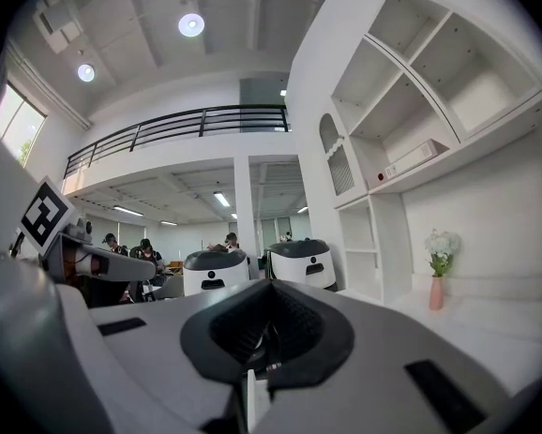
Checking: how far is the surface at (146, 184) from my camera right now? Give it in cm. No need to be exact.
Maybe 258 centimeters.
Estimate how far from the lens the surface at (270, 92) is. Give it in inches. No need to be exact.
I'd estimate 122 inches.
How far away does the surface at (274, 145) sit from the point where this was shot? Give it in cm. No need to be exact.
It's about 205 centimeters away.
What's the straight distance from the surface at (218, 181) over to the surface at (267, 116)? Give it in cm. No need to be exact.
Roughly 179 centimeters.
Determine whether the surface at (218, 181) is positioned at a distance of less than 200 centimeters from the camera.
Nope
